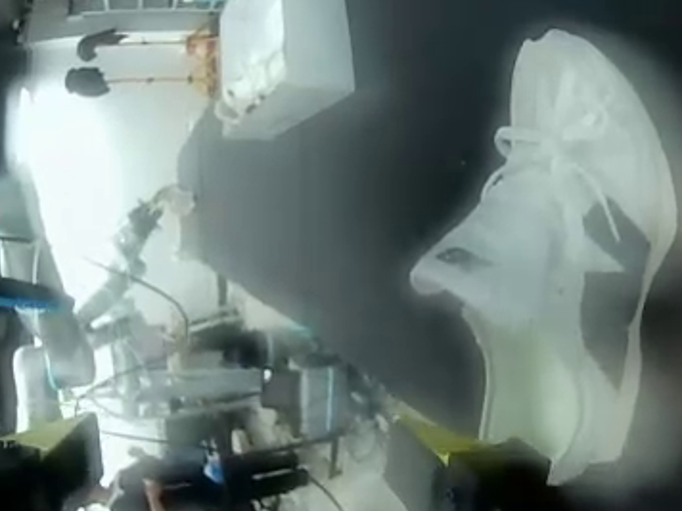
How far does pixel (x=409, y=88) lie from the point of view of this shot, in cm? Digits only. 41.5
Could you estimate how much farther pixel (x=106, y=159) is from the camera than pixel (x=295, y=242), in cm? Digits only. 327.2
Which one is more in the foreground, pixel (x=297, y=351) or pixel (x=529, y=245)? pixel (x=529, y=245)
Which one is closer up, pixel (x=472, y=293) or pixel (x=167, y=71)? pixel (x=472, y=293)
